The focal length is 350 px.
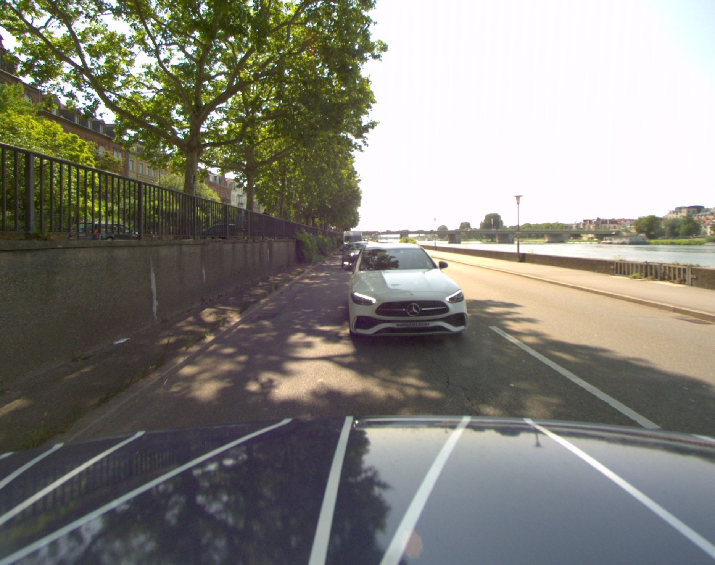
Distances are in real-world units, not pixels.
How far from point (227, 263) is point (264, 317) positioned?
2.28 m

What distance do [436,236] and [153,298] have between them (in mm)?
38630

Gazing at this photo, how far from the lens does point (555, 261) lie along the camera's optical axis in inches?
680

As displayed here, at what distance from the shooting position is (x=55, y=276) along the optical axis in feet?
12.9

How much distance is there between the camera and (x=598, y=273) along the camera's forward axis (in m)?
14.3

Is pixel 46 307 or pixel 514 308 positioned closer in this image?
pixel 46 307

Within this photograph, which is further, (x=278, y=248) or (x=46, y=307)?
(x=278, y=248)

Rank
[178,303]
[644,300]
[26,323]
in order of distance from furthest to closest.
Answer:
[644,300], [178,303], [26,323]

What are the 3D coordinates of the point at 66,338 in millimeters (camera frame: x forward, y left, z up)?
(4147, 3461, -643)

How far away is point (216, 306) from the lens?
8304mm

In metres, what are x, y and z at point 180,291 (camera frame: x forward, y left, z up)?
(6.81, 3.49, -0.15)

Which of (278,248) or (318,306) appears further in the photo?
(278,248)

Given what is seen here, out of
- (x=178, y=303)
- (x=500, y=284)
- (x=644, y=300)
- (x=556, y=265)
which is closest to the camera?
(x=178, y=303)

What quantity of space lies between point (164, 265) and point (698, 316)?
1055 centimetres

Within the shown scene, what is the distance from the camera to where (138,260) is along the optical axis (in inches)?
216

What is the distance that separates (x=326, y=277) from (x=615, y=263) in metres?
11.3

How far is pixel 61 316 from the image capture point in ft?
13.4

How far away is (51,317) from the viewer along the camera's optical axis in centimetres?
394

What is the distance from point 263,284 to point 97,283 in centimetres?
742

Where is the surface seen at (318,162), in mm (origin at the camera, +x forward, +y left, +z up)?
(21067, 2446, 7525)

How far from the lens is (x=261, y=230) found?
43.1 ft

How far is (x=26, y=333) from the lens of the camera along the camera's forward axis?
366cm

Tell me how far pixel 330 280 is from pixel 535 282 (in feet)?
25.7
